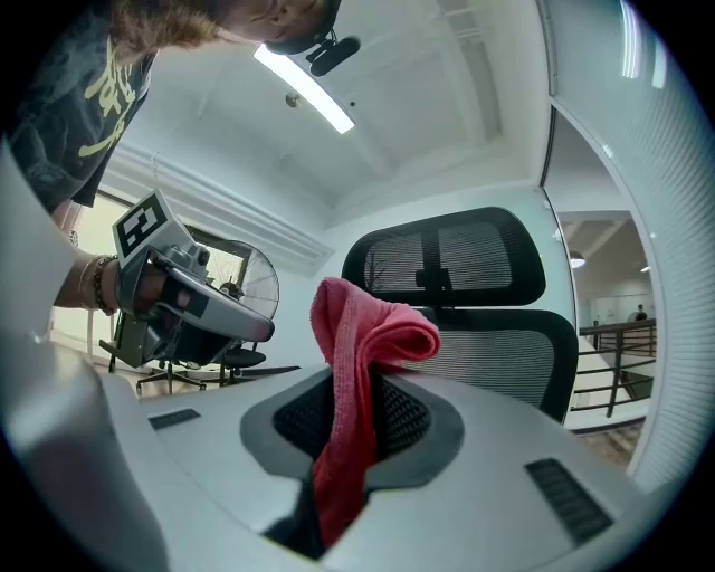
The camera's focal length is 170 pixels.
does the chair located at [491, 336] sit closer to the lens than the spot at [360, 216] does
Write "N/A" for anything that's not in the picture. yes
